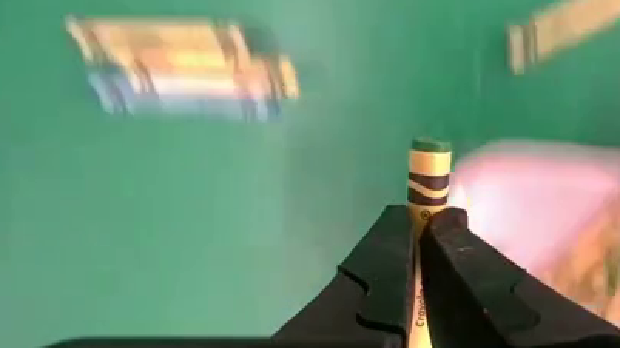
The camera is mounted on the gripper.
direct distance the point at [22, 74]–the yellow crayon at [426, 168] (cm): 21.9
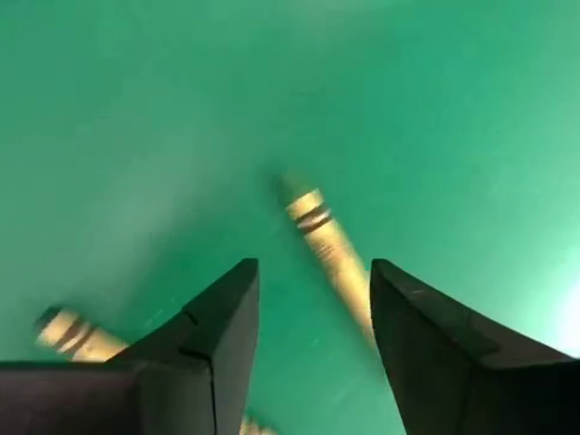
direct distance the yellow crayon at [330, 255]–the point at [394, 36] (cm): 9.3
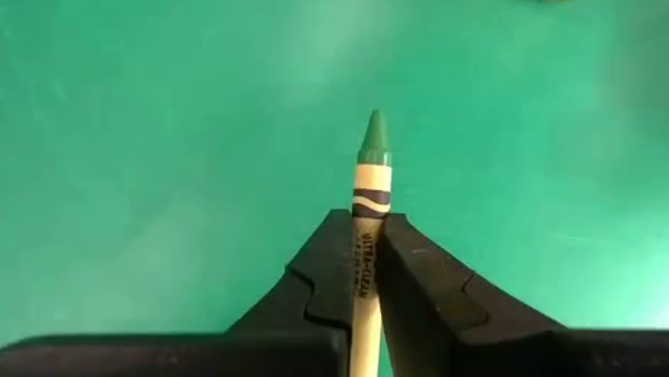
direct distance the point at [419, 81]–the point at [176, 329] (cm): 16.7
